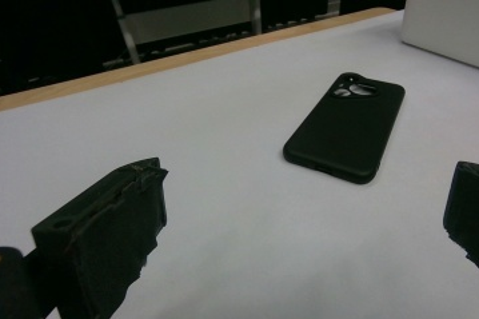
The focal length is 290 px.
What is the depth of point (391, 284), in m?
0.163
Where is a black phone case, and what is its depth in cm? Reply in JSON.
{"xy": [344, 127], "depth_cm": 26.2}
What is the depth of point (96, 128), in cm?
28.4
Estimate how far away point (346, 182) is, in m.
0.224
